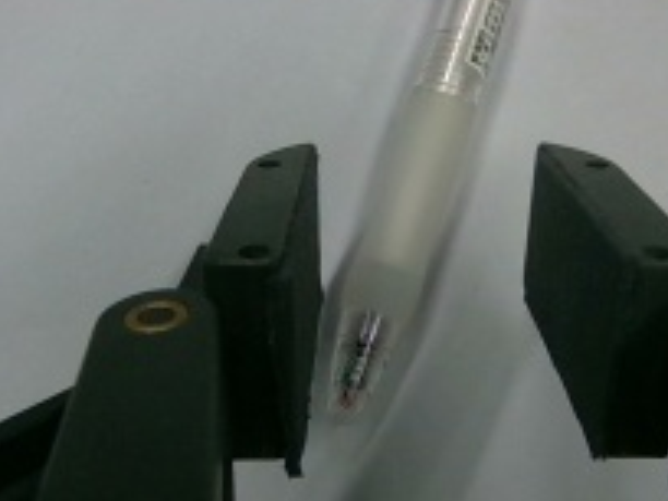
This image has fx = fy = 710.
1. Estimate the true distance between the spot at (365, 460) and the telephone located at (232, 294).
I can't spot any telephone.
2. depth from camera for the spot at (623, 293)
7.1 cm.
3. I need to know which of the translucent pen and the spot at (230, 309) is farther from the camera.
The translucent pen.
4. What is the distance between the spot at (73, 31) and the spot at (142, 224), measured point to point?
4.2 cm.
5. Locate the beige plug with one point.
I don't see a beige plug.
